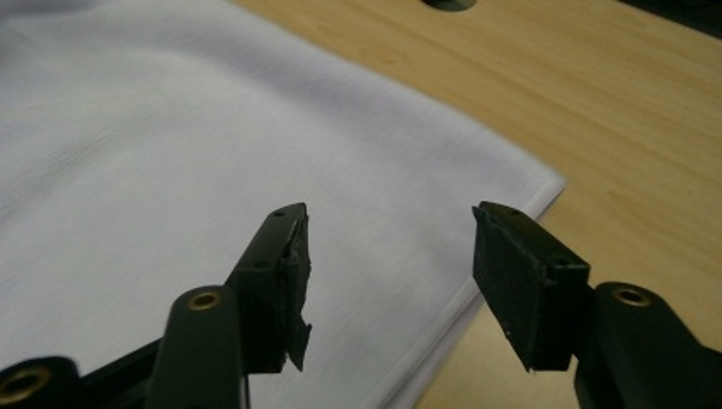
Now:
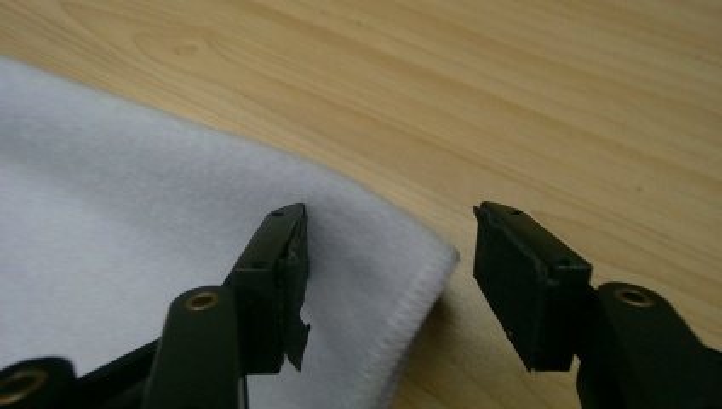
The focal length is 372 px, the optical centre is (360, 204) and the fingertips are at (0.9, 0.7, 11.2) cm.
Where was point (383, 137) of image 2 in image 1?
[511, 130]
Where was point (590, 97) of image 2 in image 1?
[661, 132]
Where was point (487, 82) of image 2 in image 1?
[586, 111]
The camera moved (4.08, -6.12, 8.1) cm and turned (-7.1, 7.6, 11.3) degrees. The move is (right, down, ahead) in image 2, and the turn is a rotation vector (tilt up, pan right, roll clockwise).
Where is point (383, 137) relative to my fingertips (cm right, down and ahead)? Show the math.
Same point in image 1: (511, 130)
Lens distortion: small
With the camera's turn undone = (511, 130) rotated by (7.1, -7.6, -11.3) degrees = (439, 61)
Parallax in y = 61 - 137 = -76 px
Pixels from centre = 61 - 204 = -143 px
Depth = (focal length × move down - pixels from centre × move ahead) / parallax = (372 × (-6.12) - (-143) × 8.1) / (-76) = (-2276.64 - (-1158.3)) / (-76) = -1118.34 / (-76) = 14.7 cm
Right of the camera = (x - centre x) × depth / focal length = (383 - 360) × 14.7 / 372 = 0.9 cm
Down from the camera = (y - centre y) × depth / focal length = (137 - 204) × 14.7 / 372 = -2.6 cm
Offset = (right, down, depth) - fingertips = (0.9, -2.6, 14.7) - (0.9, 0.7, 11.2) = (0.0, -3.3, 3.5) cm
Would the fingertips close on that exact spot? no
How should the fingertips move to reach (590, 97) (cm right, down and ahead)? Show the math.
Same point in image 1: (661, 132)
Lens distortion: small
With the camera's turn undone = (661, 132) rotated by (7.1, -7.6, -11.3) degrees = (574, 41)
Parallax in y = 41 - 97 = -56 px
Pixels from centre = 41 - 204 = -163 px
Depth = (focal length × move down - pixels from centre × move ahead) / parallax = (372 × (-6.12) - (-163) × 8.1) / (-56) = (-2276.64 - (-1320.3)) / (-56) = -956.34 / (-56) = 17.1 cm
Right of the camera = (x - centre x) × depth / focal length = (590 - 360) × 17.1 / 372 = 10.6 cm
Down from the camera = (y - centre y) × depth / focal length = (97 - 204) × 17.1 / 372 = -4.9 cm
Offset = (right, down, depth) - fingertips = (10.6, -4.9, 17.1) - (0.9, 0.7, 11.2) = (9.7, -5.6, 5.9) cm
Would the fingertips close on that exact spot? no
